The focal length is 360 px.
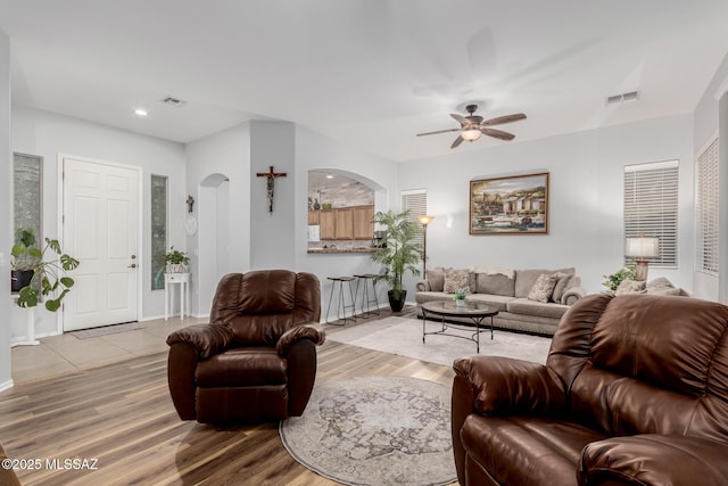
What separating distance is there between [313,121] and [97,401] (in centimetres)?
391

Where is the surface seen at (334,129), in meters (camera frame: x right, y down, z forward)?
(-0.43, -1.69, 5.41)

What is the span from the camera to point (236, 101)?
14.2 feet

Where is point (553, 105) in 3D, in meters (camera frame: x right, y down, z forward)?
(2.29, -1.67, 4.42)

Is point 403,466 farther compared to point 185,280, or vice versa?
point 185,280

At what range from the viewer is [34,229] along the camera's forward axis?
464 cm

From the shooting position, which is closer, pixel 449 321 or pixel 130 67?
pixel 130 67

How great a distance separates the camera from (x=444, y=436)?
7.68ft

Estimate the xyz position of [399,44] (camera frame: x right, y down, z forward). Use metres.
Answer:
(0.30, -1.67, 3.07)

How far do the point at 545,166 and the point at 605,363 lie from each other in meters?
4.80

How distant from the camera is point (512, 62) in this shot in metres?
3.35

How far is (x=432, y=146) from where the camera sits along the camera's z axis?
627 centimetres

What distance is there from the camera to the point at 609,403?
1.59 metres

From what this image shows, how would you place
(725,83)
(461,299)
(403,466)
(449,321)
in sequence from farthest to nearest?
(449,321), (461,299), (725,83), (403,466)

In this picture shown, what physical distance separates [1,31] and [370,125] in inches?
149

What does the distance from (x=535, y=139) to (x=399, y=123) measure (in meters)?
2.39

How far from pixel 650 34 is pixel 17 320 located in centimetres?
712

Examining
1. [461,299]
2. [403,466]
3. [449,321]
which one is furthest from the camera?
[449,321]

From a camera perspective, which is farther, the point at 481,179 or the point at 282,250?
the point at 481,179

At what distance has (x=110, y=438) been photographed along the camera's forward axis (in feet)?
7.56

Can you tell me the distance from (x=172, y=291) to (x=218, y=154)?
2.39 meters

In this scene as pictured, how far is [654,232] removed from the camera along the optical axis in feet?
16.2

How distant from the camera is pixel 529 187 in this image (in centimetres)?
595
